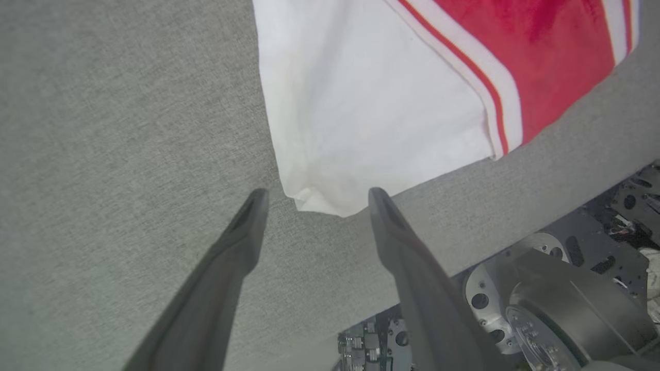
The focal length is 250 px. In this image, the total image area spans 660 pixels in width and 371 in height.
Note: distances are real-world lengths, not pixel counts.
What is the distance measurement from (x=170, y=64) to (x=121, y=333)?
6.84 inches

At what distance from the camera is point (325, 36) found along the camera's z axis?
134 mm

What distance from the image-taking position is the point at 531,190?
0.545ft

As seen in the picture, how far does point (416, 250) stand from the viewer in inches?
2.92

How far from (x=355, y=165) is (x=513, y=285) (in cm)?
31.8

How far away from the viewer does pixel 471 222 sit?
167 millimetres

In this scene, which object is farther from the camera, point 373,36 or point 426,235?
point 426,235

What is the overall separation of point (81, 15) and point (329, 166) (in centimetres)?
16.3

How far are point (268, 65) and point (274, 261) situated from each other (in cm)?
11.6

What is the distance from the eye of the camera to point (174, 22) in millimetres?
132

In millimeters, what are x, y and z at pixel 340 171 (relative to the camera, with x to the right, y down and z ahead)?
(7, -4, 149)

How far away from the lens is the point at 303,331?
6.74 inches

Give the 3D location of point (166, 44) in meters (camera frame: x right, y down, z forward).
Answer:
(-0.088, -0.073, 0.134)

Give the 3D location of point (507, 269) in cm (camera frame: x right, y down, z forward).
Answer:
(24.6, 12.6, 33.9)

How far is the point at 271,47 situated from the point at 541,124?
16.5cm

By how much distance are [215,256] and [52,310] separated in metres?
0.182

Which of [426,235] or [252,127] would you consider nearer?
[252,127]

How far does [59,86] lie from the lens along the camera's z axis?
0.134m

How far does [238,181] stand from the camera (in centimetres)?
14.7

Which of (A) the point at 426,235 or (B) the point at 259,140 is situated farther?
(A) the point at 426,235

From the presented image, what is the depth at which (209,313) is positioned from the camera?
0.198 ft
